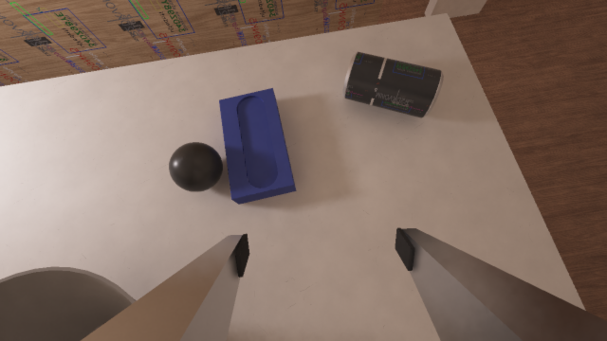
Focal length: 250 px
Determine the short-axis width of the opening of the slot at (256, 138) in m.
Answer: 0.041
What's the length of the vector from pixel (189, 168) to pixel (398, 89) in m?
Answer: 0.284
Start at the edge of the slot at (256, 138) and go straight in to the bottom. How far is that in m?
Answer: 0.005
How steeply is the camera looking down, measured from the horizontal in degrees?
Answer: 70
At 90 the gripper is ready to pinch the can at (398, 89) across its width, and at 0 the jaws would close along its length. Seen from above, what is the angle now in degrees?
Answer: 22
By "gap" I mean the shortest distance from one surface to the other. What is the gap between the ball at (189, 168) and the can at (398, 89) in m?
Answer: 0.196
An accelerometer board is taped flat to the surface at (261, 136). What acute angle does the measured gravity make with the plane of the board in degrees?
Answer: 90
